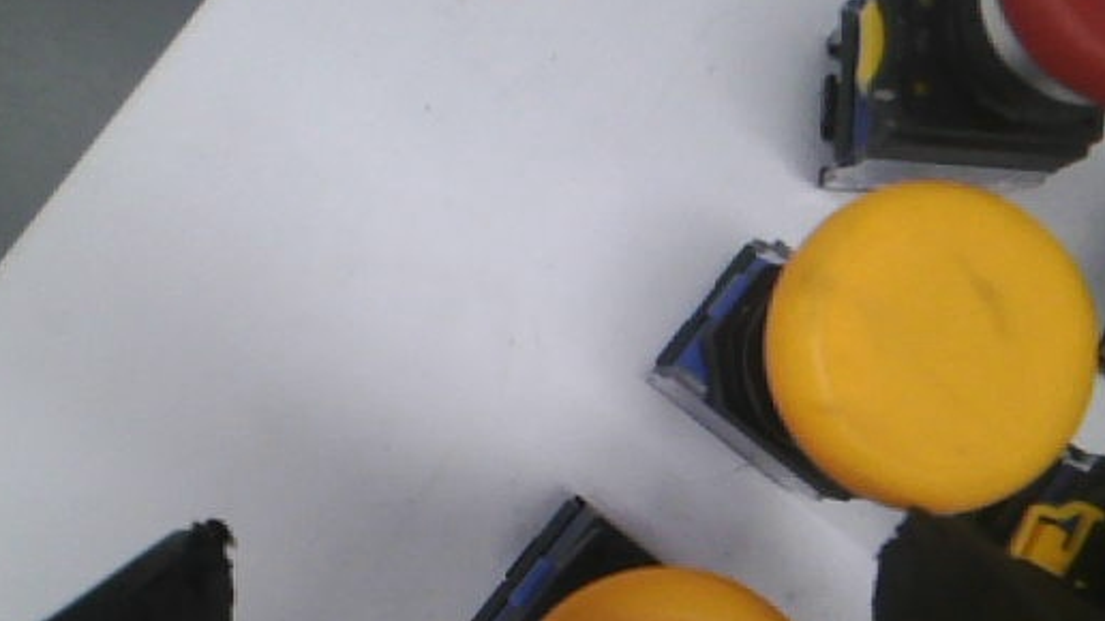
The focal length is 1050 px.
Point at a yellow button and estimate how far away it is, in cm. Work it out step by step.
Pixel: (932, 326)
Endpoints: (815, 231), (1049, 464)
Size in pixels = sqrt((1049 - 815)**2 + (464 - 231)**2) = 330 px
Real size ~ 3.7 cm
Distance = focal length * real size / size in pixels = 1050 * 3.7 / 330 = 11.8 cm
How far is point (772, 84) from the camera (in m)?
0.196
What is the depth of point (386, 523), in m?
0.187
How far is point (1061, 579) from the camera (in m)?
0.157
